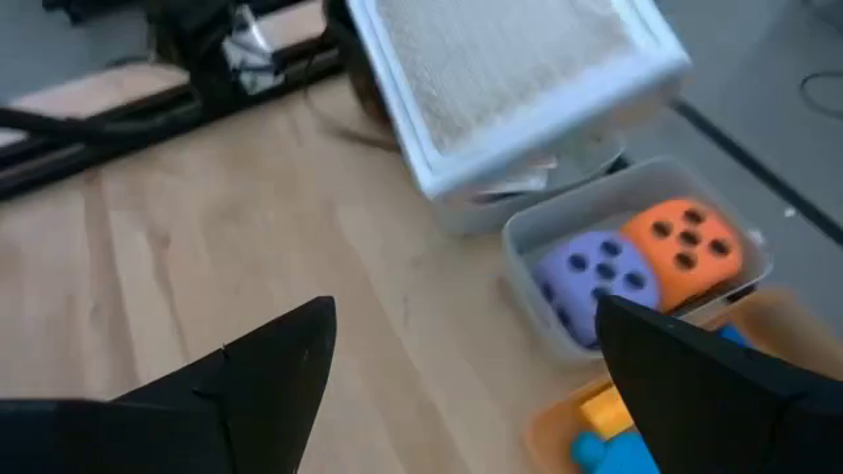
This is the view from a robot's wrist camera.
the purple die at (593,279) side relative to gripper (left/right) - right
the orange die at (685,237) lateral position vs fingertips - right by 21.3 centimeters
the purple die at (593,279) forward separation from the jaw tips along the approach axis - 21.1 centimeters
